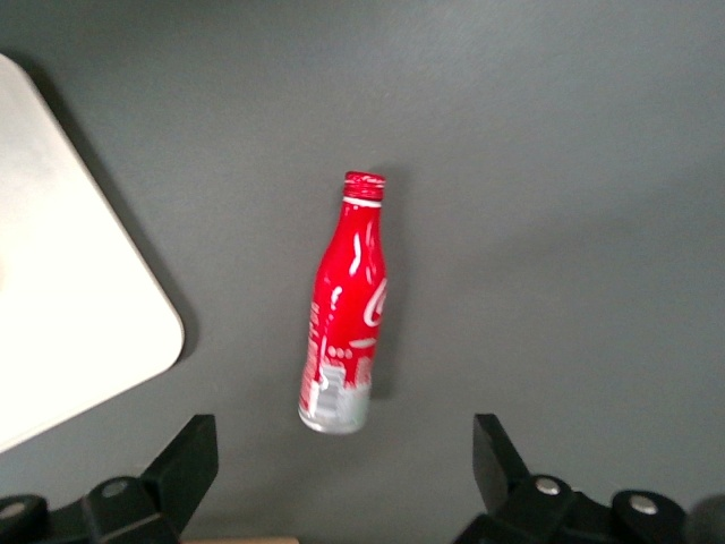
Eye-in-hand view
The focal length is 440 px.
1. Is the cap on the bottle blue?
No, the cap on the bottle is red.
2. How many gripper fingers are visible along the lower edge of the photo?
Two gripper fingers.
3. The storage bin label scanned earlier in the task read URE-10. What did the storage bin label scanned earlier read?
URE-10.
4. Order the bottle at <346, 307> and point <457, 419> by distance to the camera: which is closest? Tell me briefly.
The bottle at <346, 307> is nearer the lens.
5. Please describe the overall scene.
A red bottle with white markings and a silver base lies on a plain grey surface. A pale, flat object with a rounded corner extends in from the left, and black gripper parts appear along the lower edge.
